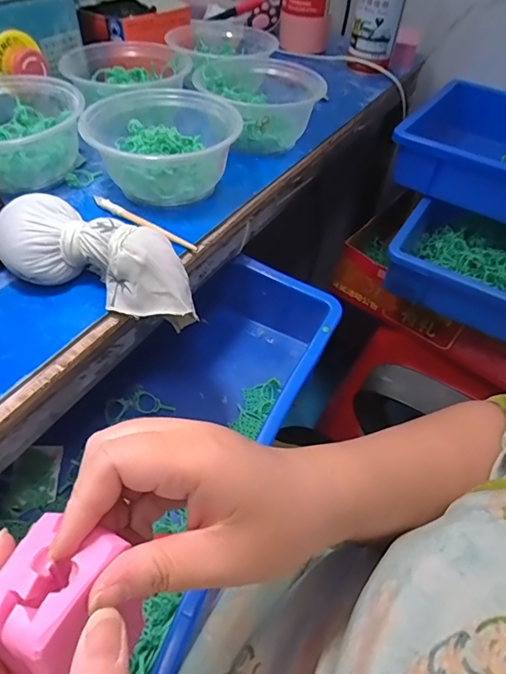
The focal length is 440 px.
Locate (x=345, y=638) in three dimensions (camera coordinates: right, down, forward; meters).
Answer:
(0.043, 0.138, 0.200)

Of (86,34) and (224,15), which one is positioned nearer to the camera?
(86,34)

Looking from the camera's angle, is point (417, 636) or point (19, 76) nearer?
point (417, 636)

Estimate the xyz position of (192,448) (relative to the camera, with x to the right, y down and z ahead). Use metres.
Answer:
(-0.024, 0.044, 0.172)

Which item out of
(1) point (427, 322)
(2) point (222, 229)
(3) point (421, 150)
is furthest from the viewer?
(1) point (427, 322)

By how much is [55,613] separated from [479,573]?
15.8cm

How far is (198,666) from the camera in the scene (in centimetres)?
25.6

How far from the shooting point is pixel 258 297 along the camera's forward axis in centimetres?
46.6

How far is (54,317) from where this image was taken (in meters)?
0.30

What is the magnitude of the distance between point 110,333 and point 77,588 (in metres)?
0.18

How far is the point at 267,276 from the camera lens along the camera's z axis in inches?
17.34

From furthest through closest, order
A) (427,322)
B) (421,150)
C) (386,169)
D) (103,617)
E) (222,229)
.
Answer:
(386,169), (427,322), (421,150), (222,229), (103,617)

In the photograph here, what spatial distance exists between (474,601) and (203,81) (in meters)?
0.49

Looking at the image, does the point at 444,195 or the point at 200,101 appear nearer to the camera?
the point at 200,101

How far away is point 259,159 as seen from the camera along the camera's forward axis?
0.46m

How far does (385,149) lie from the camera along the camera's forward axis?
29.82 inches

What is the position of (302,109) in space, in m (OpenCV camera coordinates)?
(0.051, -0.233, 0.447)

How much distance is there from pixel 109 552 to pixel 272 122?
0.41m

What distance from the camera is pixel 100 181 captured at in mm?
415

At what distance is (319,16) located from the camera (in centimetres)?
64.4

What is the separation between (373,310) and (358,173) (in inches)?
12.49

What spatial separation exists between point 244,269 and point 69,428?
0.737ft

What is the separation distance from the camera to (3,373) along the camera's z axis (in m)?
0.27
